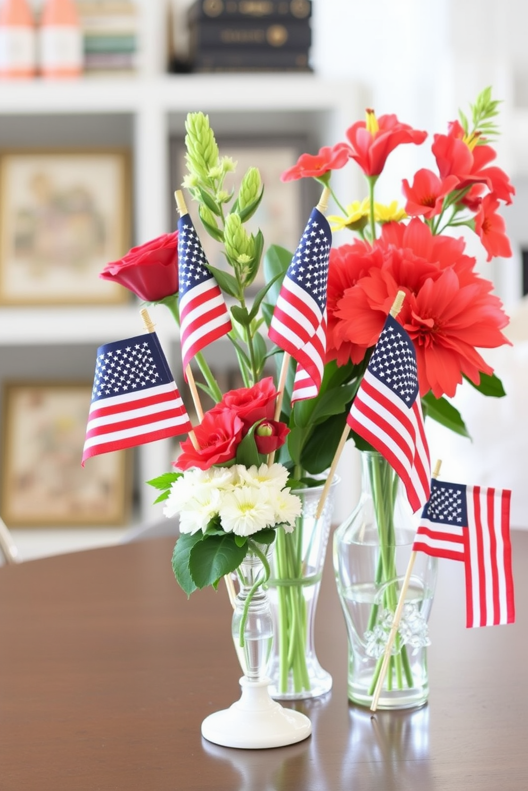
- Work out how far the mini american flag seen at (394,411) is from the camera's viewpoint. Use cm. No need to be exact.
- Approximately 115 cm.
- From this vantage point, how far off is the red dahlia flower seen at (425,308)? Use cm. No need to be exact.
- Approximately 116 cm.
- Say the depth of the spot at pixel (293,558). Use cm. No need to be exact.
- Approximately 124 cm.
- What's the z-distance of the glass vase seen at (381,588) from the camera? Use cm. No need to be exact.
- Approximately 122 cm.
- Compute the norm of the vector from the white pedestal vase seen at (254,682) to the red dahlia flower seen at (425,308). Use cm. No need to be exact.
- Approximately 30 cm.
- Are the camera and the spot at pixel (85,631) separated by more than 60 cm? True or false?
- True.
